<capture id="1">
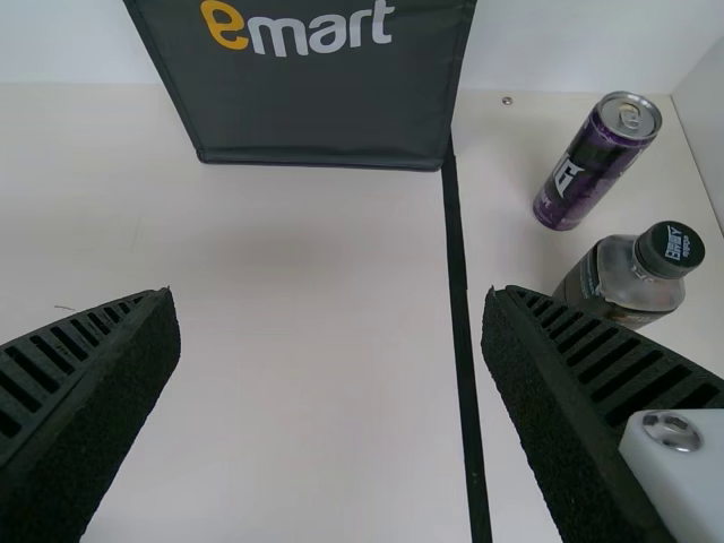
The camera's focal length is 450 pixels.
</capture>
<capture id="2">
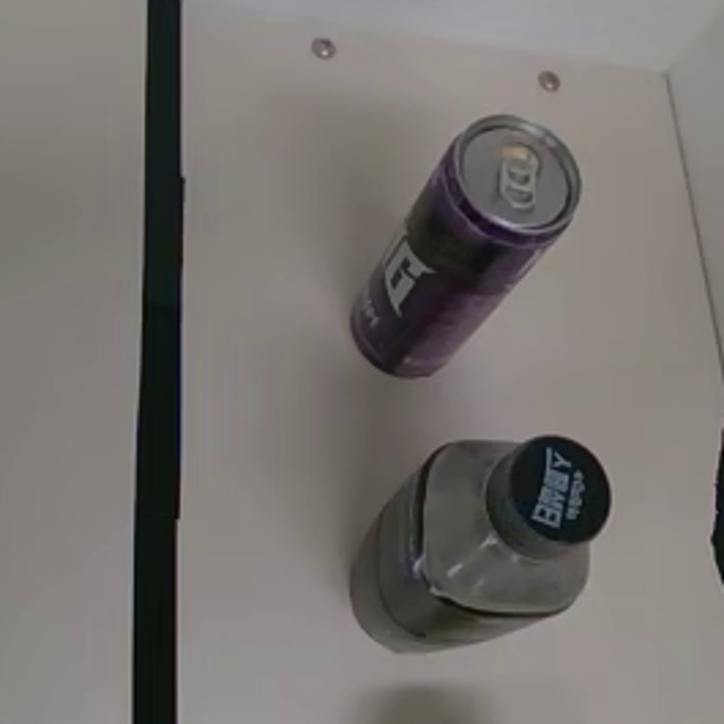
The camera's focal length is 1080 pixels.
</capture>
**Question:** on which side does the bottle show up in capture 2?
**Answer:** right

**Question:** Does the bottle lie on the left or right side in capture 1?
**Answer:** right

